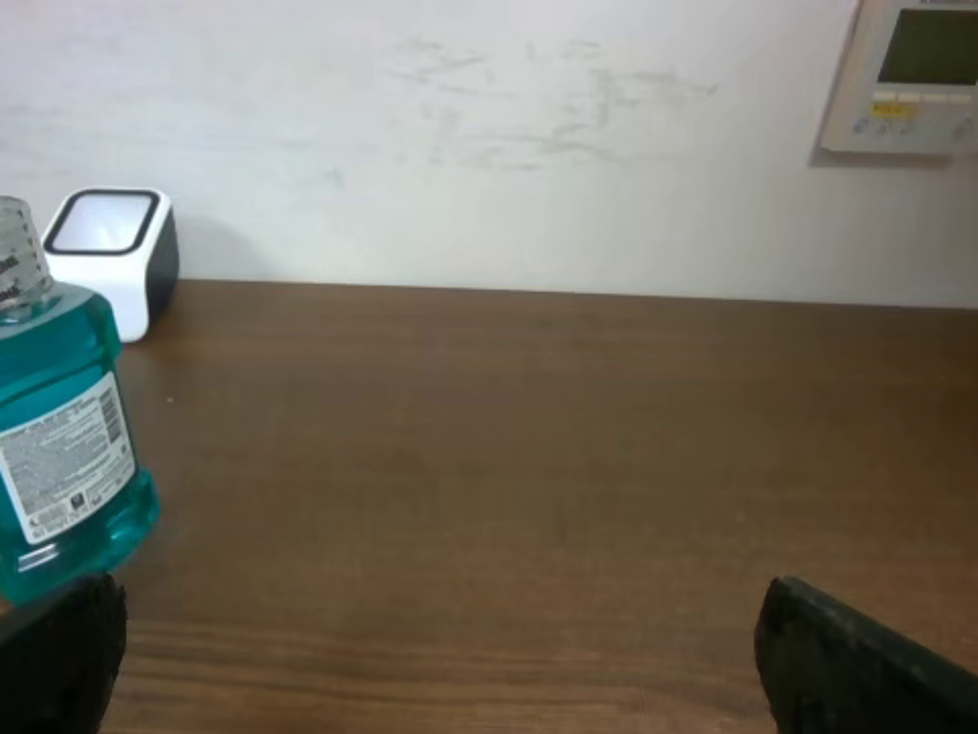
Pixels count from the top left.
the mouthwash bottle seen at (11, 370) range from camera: 0.246 m
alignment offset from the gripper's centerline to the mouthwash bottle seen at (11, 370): left: 0.161 m, down: 0.033 m
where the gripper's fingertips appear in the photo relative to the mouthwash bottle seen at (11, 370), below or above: below
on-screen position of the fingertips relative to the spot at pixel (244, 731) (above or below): above
